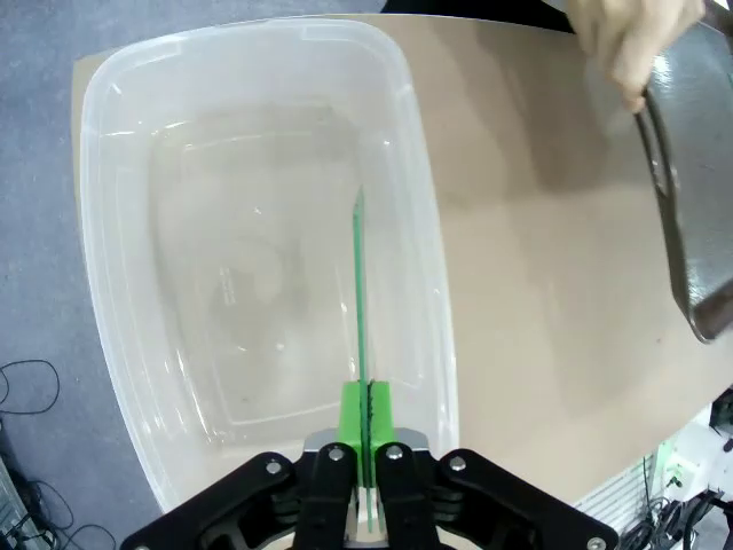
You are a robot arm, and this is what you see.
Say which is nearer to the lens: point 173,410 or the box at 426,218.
The box at 426,218.

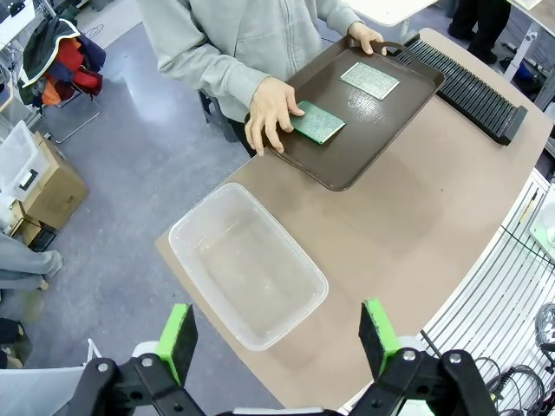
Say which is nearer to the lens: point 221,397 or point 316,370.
Point 316,370.

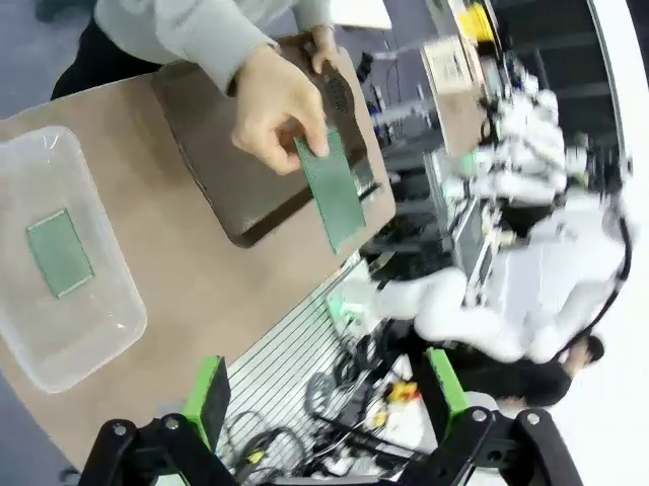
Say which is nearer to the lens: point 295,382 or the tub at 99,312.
The tub at 99,312.

